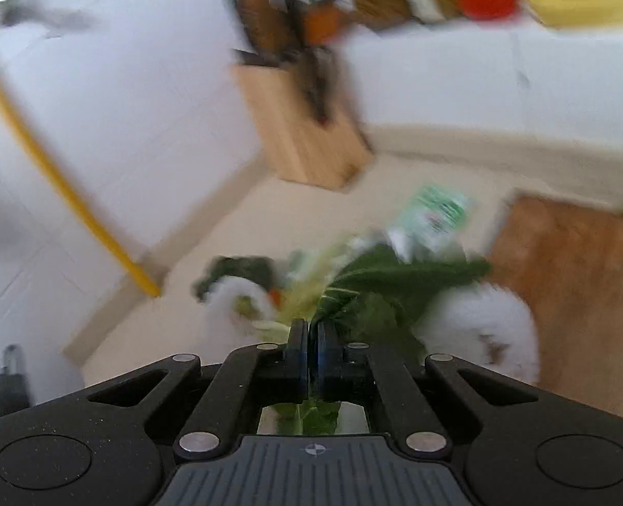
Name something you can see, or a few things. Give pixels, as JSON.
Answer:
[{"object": "dark green leaf", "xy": [393, 283]}]

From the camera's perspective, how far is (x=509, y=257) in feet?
0.995

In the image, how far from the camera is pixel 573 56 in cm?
26.8

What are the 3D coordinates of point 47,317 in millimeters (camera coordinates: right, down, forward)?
(-415, 105, 495)

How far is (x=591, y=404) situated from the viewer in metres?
0.188

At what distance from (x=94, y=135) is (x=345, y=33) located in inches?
16.47

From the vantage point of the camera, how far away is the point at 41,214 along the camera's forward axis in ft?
1.505

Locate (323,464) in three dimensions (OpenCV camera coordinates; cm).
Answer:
(0.2, 3.2, 5.1)

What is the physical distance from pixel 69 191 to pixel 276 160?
32.8 centimetres

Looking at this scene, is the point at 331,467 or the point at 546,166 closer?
the point at 331,467

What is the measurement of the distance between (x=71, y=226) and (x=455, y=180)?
0.543m

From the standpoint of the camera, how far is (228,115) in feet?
2.028

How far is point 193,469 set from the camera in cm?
4.8

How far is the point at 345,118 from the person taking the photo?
0.520 m

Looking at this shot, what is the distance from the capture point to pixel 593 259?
0.842 ft

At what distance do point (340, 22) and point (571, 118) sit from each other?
392 mm

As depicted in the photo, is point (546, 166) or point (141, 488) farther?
point (546, 166)

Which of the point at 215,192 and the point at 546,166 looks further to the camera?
the point at 215,192
